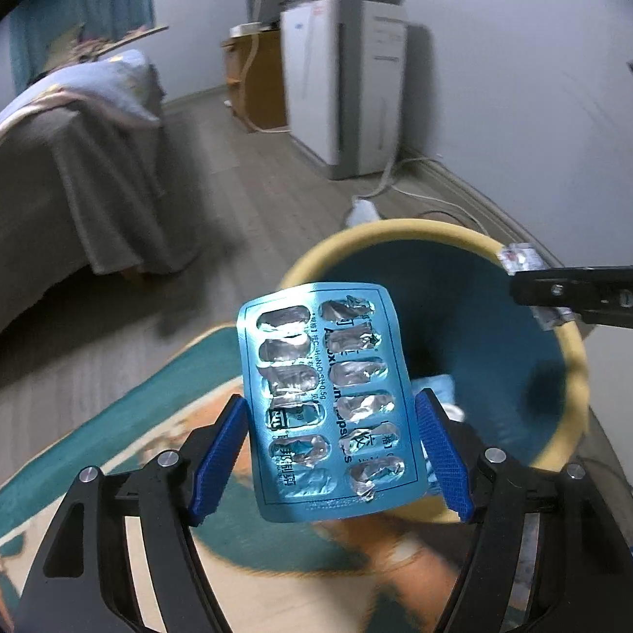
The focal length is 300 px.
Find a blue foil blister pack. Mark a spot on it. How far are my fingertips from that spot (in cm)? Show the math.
Where the fingertips would meet: at (333, 400), depth ≈ 13.1 cm
Blue foil blister pack: at (334, 436), depth ≈ 10.6 cm
Ahead = object depth - fingertip depth = 10.6 - 13.1 = -2.5 cm
Right of the fingertips ≈ 0.0 cm
Down from the fingertips ≈ 0.8 cm
Straight-line distance = sqrt(ahead^2 + right^2 + down^2) = sqrt((-2.5)^2 + 0.0^2 + 0.8^2) = 2.6 cm
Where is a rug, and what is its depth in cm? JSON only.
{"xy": [364, 574], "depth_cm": 13.0}
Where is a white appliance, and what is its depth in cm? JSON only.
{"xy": [343, 91], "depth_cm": 60.9}
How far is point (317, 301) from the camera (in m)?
0.125
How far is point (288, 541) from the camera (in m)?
0.144
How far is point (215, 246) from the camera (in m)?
0.661
